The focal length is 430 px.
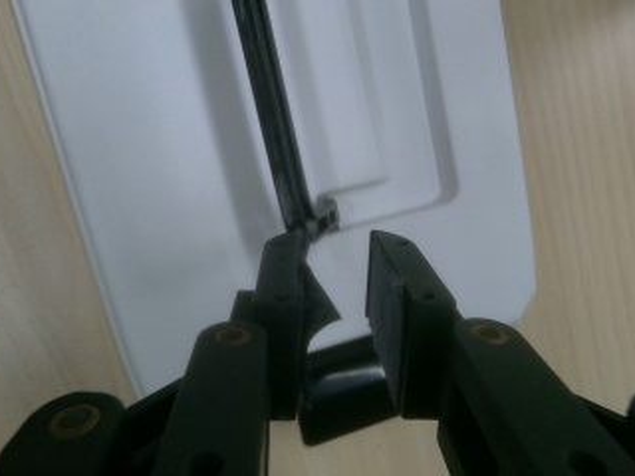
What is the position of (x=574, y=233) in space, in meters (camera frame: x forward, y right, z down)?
(0.230, 0.134, -0.003)

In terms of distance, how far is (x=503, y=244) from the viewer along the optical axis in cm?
21.6

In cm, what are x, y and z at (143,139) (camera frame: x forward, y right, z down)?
(17.1, -7.0, -4.0)

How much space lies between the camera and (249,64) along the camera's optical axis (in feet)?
0.481

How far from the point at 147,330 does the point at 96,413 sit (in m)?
0.131

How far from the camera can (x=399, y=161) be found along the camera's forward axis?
0.641 ft

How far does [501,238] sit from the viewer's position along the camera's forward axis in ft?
0.706

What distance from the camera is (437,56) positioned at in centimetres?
19.8

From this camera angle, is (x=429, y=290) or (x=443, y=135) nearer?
(x=429, y=290)

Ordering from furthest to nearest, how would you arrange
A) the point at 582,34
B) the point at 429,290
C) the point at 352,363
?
1. the point at 582,34
2. the point at 352,363
3. the point at 429,290

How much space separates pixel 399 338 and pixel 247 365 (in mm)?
30

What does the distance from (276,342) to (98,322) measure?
0.128 meters

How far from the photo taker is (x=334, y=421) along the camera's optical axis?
0.160 metres

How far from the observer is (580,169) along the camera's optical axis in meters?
0.227

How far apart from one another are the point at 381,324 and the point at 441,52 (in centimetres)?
15.4

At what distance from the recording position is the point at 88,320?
170mm

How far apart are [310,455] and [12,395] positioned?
127 mm

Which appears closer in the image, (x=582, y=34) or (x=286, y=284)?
(x=286, y=284)

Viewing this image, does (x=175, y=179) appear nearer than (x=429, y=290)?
No

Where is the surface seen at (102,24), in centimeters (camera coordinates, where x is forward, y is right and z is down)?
(16.3, -8.4, -8.3)

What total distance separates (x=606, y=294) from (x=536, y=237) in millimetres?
56

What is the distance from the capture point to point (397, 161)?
0.639 feet

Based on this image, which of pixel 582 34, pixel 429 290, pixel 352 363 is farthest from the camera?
pixel 582 34
